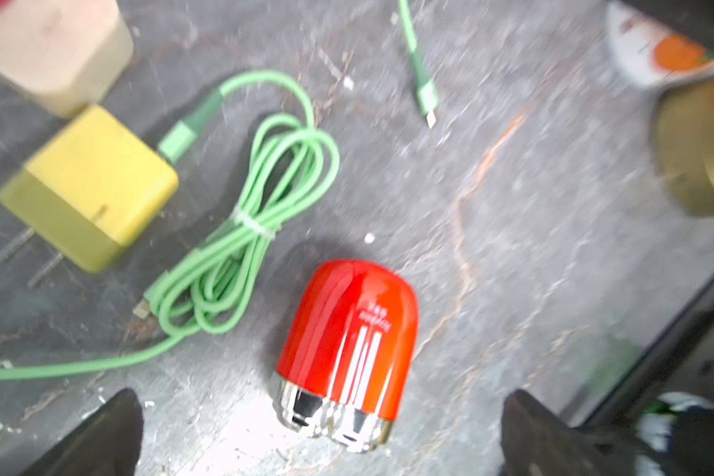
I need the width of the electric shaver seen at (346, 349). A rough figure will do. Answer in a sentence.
In reality, the electric shaver seen at (346, 349) is 5 centimetres wide.
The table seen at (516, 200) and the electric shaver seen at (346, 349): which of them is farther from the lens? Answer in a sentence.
Of the table seen at (516, 200) and the electric shaver seen at (346, 349), the more distant from the viewpoint is the table.
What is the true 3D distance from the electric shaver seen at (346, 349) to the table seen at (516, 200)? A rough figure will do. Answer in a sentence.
distance from the electric shaver seen at (346, 349) to the table seen at (516, 200) is roughly 14 centimetres
